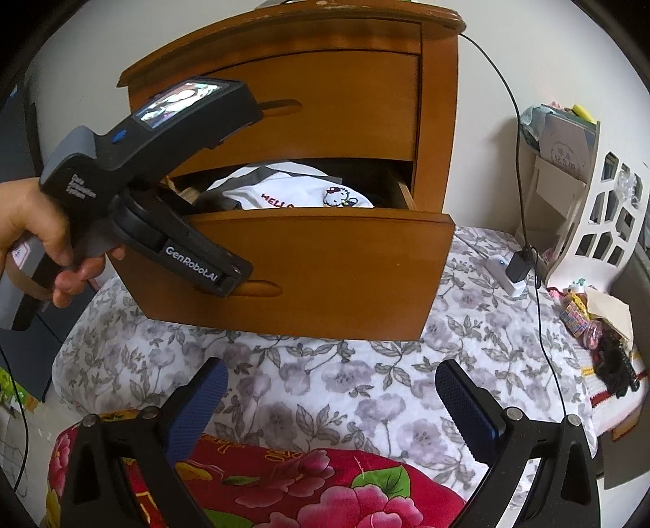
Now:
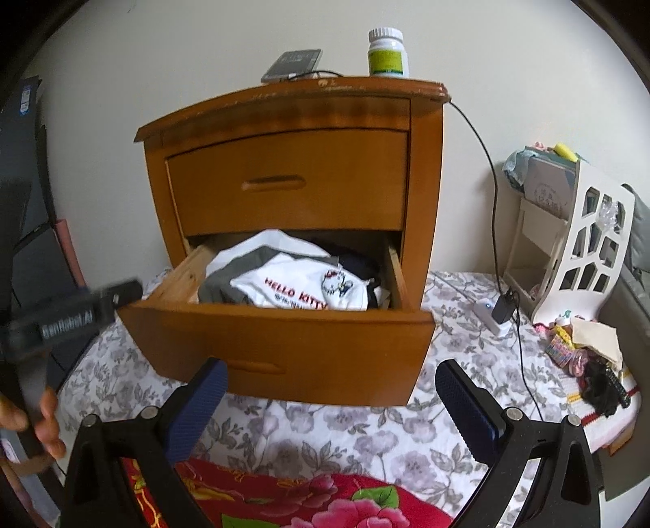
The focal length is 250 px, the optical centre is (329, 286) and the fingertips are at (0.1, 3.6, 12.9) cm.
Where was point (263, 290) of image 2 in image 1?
[258, 202]
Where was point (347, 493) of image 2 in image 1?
[346, 478]
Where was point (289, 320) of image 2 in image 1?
[286, 218]
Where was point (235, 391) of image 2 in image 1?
[224, 327]
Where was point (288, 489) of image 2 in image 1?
[276, 465]
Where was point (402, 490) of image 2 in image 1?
[414, 470]
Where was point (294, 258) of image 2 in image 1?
[293, 175]
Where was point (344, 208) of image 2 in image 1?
[347, 132]
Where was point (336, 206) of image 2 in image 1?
[338, 130]
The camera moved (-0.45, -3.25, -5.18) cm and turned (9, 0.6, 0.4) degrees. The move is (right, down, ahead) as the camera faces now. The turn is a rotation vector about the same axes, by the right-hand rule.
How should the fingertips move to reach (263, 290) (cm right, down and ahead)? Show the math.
Match in image 1: (258, 202)
Lens distortion: too large to triangulate
Depth by eye: about 27.7 cm
Right of the camera = (x - centre x) * depth / focal length = (263 - 329) * 27.7 / 250 = -7.3 cm
Down from the camera = (y - centre y) * depth / focal length = (290 - 286) * 27.7 / 250 = 0.4 cm
From the fingertips = (right, down, depth) - fingertips = (-7.3, 0.4, 27.7) - (0.1, 3.6, 12.9) = (-7.4, -3.2, 14.8) cm
Between the fingers? no
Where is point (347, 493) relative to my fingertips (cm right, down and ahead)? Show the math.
Match in image 1: (346, 478)
Lens distortion: too large to triangulate
Depth by eye: about 16.9 cm
Right of the camera: about 1.7 cm
Down from the camera: about 18.8 cm
From the fingertips = (right, down, depth) - fingertips = (1.7, 18.8, 16.9) - (0.1, 3.6, 12.9) = (1.6, 15.2, 4.0) cm
Between the fingers? no
